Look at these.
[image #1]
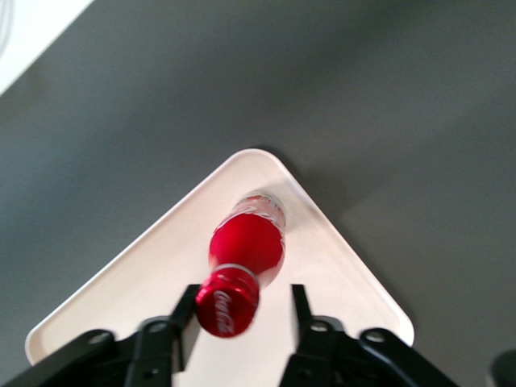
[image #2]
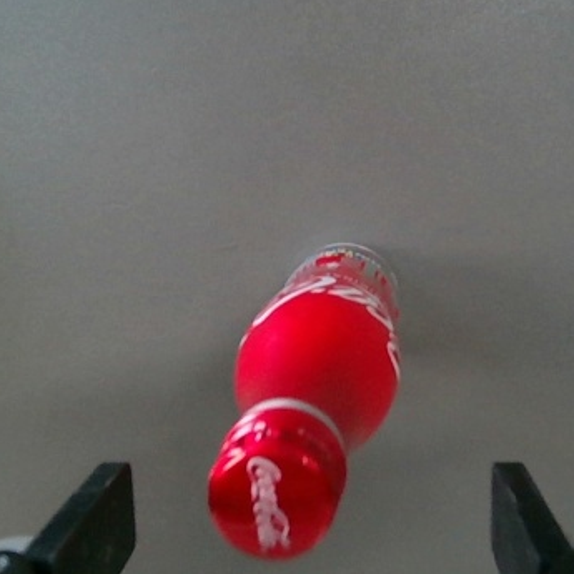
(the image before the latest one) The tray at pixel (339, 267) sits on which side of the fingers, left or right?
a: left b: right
b

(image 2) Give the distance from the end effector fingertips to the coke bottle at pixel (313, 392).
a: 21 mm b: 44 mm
a

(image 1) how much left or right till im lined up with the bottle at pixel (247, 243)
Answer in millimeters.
Right 2 mm.

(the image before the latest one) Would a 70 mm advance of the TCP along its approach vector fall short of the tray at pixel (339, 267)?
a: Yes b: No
a

